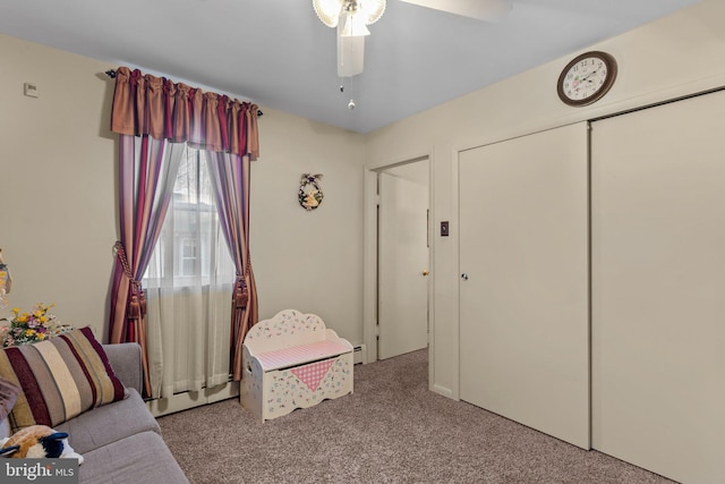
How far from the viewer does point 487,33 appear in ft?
6.59

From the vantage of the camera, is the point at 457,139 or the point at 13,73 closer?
the point at 13,73

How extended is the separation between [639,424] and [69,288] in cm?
343

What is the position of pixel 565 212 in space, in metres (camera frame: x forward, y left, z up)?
(2.24, -1.28, 0.18)

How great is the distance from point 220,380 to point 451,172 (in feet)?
7.95

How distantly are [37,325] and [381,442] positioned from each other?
6.49 ft

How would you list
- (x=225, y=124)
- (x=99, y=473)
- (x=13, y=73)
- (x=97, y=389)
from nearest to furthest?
(x=99, y=473)
(x=97, y=389)
(x=13, y=73)
(x=225, y=124)

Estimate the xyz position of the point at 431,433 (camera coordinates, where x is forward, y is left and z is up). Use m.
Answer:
(2.30, -0.44, -1.23)

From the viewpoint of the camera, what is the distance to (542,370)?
2352 millimetres

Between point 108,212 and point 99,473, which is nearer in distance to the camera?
point 99,473

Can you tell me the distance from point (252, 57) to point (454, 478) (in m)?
2.71

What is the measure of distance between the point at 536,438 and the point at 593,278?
3.51 feet

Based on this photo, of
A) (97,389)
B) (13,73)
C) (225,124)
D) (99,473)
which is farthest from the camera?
(225,124)

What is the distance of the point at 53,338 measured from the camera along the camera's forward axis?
1.76 metres

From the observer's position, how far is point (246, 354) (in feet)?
8.89

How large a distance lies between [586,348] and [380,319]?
2.00 metres

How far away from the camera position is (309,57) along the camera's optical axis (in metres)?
2.27

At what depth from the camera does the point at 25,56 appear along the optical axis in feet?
6.88

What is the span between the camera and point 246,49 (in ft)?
7.14

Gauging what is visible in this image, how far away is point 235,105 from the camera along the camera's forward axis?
2.78 meters

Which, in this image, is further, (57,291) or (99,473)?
(57,291)

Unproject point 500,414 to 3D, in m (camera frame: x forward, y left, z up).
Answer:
(2.56, -0.99, -1.24)

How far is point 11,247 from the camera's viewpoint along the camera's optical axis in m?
2.05
